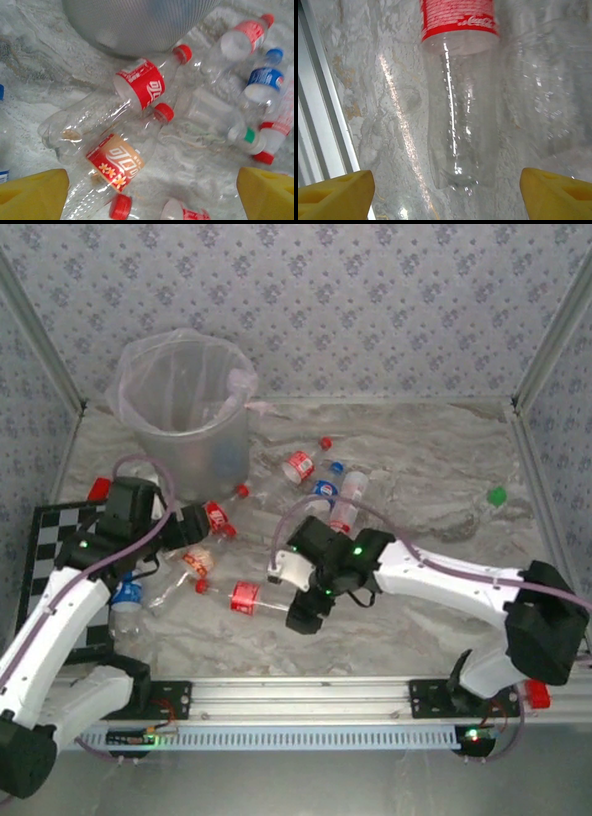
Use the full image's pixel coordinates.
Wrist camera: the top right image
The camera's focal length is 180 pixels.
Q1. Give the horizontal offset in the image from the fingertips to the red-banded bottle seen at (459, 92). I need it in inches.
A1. right 0.5

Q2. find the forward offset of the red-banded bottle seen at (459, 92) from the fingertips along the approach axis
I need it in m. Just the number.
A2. 0.100

